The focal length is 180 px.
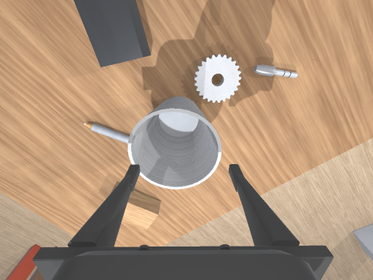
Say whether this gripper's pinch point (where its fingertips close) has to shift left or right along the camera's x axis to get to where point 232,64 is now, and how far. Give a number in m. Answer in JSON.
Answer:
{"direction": "right", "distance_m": 0.055}

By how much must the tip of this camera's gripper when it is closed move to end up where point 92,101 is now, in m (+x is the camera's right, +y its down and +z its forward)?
(-0.122, -0.076, 0.080)

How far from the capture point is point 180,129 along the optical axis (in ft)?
0.824

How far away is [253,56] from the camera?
21.3 cm

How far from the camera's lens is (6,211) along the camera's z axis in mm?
1204

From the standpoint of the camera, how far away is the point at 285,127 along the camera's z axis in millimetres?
254

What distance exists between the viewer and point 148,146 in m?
0.201

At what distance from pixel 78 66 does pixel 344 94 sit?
1.108 feet

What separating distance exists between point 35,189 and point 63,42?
9.92 inches

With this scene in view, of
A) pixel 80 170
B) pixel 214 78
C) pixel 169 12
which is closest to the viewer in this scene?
pixel 169 12

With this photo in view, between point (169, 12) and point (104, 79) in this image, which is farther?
point (104, 79)

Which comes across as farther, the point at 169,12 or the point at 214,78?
the point at 214,78

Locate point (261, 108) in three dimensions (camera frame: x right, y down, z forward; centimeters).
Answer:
(10.1, -4.3, 24.1)

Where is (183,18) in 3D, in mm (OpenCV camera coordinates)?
(-4, -133, 195)

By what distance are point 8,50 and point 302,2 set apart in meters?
0.333

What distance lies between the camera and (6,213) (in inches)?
47.66

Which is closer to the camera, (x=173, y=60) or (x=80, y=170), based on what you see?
(x=173, y=60)

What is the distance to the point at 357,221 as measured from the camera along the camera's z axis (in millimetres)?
1244

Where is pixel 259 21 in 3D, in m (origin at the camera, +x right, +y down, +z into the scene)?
(0.080, -0.130, 0.196)

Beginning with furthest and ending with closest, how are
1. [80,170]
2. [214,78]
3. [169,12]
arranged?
[80,170] → [214,78] → [169,12]

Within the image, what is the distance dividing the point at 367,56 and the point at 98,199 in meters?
0.437

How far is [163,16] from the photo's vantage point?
0.194 metres

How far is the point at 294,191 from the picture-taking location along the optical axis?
3.673 feet

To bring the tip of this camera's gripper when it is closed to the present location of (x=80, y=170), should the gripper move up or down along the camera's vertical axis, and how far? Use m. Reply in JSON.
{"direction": "down", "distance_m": 0.025}

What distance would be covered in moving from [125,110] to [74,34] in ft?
0.324

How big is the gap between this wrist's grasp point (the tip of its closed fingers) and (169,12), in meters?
0.167

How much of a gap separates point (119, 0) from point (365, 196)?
1.624 m
